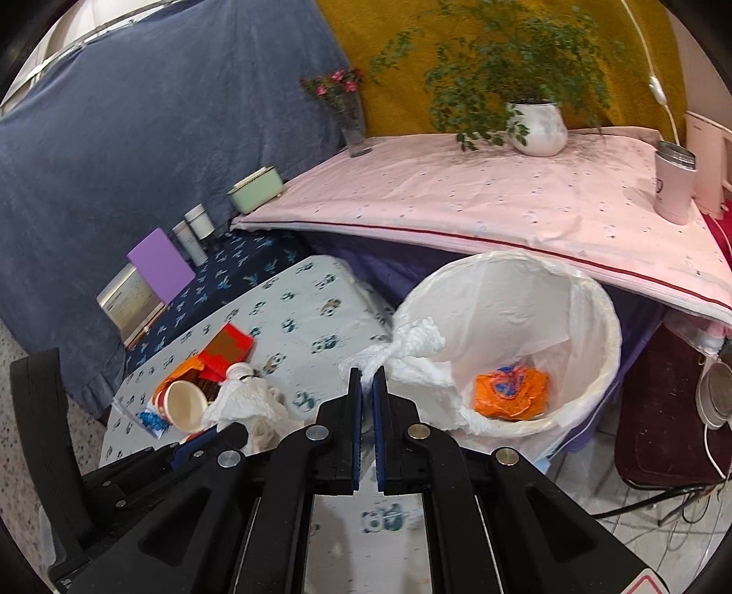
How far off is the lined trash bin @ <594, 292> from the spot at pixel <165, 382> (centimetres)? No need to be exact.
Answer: roughly 59 centimeters
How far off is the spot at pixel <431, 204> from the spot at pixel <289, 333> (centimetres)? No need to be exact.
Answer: roughly 32 centimeters
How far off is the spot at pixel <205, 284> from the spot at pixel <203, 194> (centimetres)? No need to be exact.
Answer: roughly 40 centimeters
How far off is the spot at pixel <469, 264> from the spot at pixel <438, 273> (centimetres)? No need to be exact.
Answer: roughly 5 centimeters
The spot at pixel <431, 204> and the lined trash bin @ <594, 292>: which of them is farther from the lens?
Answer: the spot at pixel <431, 204>
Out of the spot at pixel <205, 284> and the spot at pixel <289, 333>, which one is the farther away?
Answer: the spot at pixel <205, 284>
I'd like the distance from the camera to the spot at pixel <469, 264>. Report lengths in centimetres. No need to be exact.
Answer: roughly 36 centimeters
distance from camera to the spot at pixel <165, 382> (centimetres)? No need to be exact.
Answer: roughly 34 centimeters
